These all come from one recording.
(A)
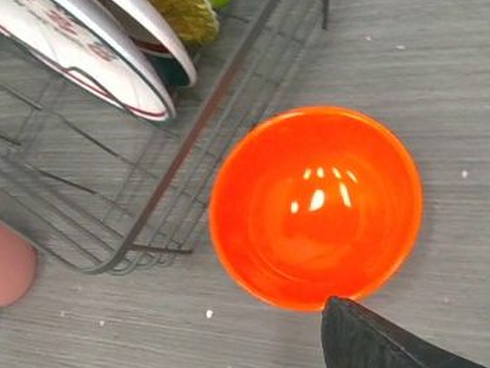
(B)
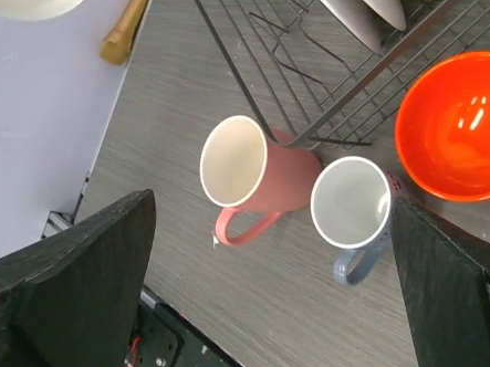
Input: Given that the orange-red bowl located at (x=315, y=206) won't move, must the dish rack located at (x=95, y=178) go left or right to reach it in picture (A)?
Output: Right.
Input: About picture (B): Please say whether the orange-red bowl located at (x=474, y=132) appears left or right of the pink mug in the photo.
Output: Right.
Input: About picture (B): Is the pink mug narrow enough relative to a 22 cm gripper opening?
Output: Yes.
